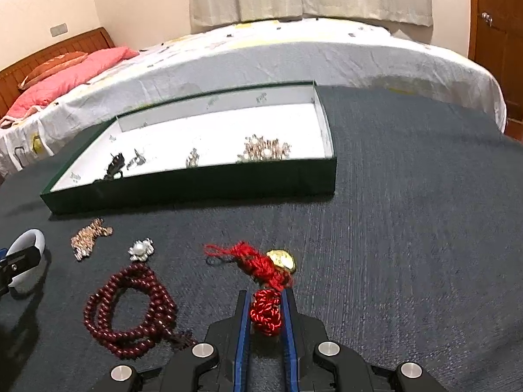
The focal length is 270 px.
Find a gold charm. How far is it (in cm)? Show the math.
Pixel: (280, 257)
Opposite edges: (267, 252), (295, 265)
Size in pixels = √((295 - 267)² + (265 - 252)²) = 31 px
Physical size ≈ 1.9 cm
Depth = focal length × physical size / size in pixels = 270 × 1.9 / 31 = 16.5 cm
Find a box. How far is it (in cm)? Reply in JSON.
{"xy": [156, 139], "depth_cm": 33.4}
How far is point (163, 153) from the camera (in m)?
0.300
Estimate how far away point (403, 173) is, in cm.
21.9
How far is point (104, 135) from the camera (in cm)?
34.6
